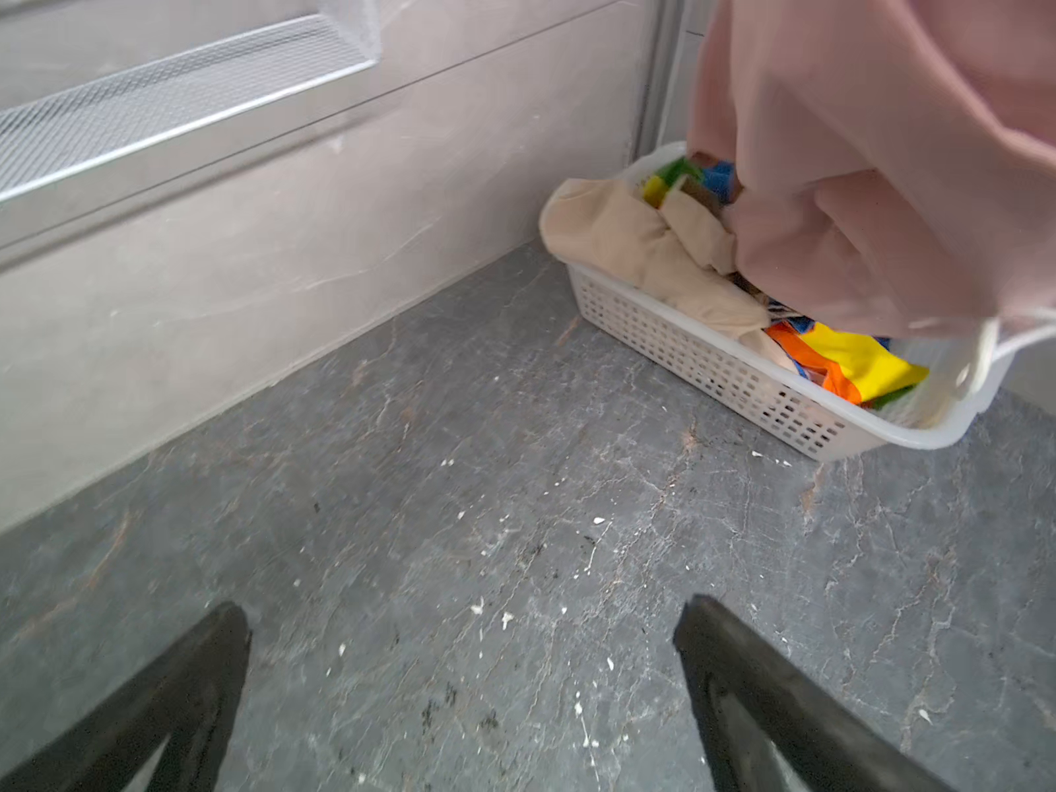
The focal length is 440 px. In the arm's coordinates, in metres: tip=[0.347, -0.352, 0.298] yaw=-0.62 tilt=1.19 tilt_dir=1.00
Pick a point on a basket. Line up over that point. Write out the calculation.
Basket: at (687, 358)
Spot straight below the gripper: (505, 746)
Offset right in the image ≈ 0.194 m
Offset up in the image ≈ 0.269 m
Image right, in the arm's axes = (cos(yaw), sin(yaw)) = (cos(-0.62), sin(-0.62)) = (0.814, -0.581)
Image up, in the arm's axes = (-sin(yaw), cos(yaw)) = (0.581, 0.814)
Move = offset right × image right + offset up × image up = 0.194 × (0.814, -0.581) + 0.269 × (0.581, 0.814) = (0.314, 0.106) m
Target = tip + move = (0.347, -0.352) + (0.314, 0.106) = (0.661, -0.246) m
Length of the move = √(0.314² + 0.106²) = 0.331 m
Lined up to begin with (within 0.02 m)? 0.331 ≥ 0.02, so no
